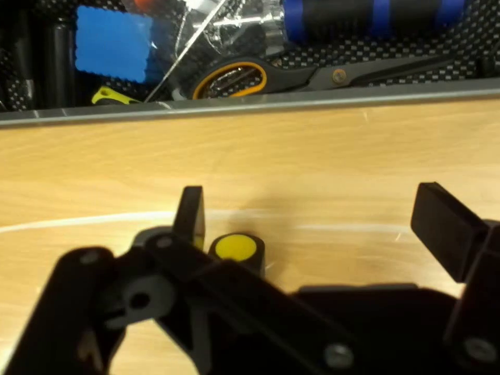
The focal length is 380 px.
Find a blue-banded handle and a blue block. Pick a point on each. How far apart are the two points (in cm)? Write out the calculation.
Blue-banded handle: pixel (320, 20), depth ≈ 23.1 cm
Blue block: pixel (116, 34), depth ≈ 22.7 cm
Gap in the image plane ≈ 12.2 cm
Depth gap = 23.1 − 22.7 = 0.4 cm
Straight-line distance = √(gap in the image plane² + depth gap²) = √(12.2² + 0.4²) = 12.2 cm
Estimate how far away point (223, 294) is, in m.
0.08
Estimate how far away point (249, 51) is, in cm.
25.0
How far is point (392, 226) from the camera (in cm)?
20.7
